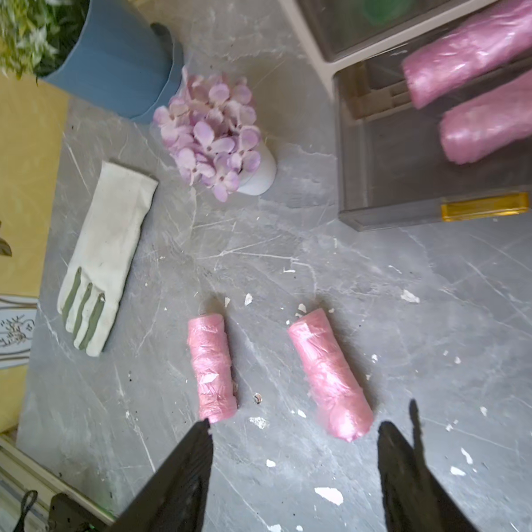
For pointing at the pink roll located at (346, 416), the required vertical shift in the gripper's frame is down.
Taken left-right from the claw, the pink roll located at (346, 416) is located 1.9 inches right.
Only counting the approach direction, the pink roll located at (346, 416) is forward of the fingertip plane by 4.1 inches.
